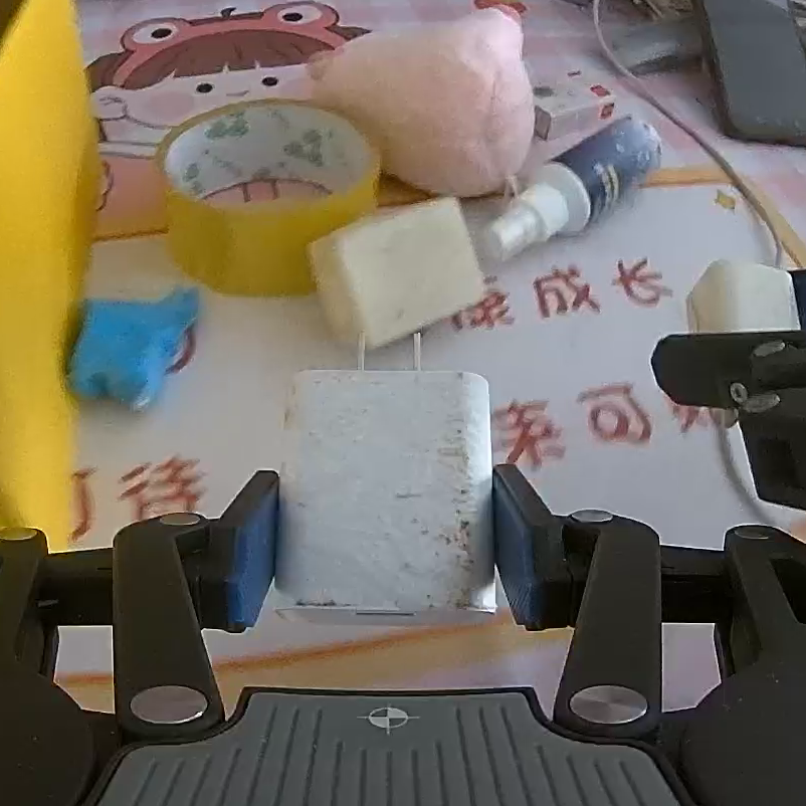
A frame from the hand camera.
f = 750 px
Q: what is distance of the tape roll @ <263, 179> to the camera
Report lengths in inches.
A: ~13.4 inches
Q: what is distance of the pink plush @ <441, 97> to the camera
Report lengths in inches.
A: ~11.5 inches
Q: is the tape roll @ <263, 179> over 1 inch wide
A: yes
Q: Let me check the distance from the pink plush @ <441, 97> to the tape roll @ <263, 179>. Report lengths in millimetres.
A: ~96 millimetres
